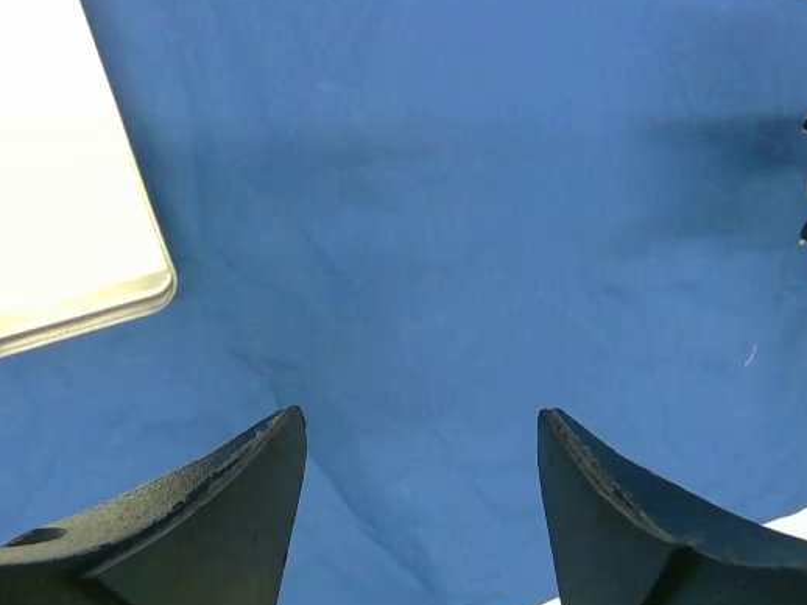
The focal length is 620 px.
Distance from the fingertips to the small pale metal tray at (58, 248): 19 cm.
Projected onto the approach axis, the distance from the fingertips to the cloth at (463, 200) comes to 17 cm.
From the hand's current position, the cloth at (463, 200) is to the right.
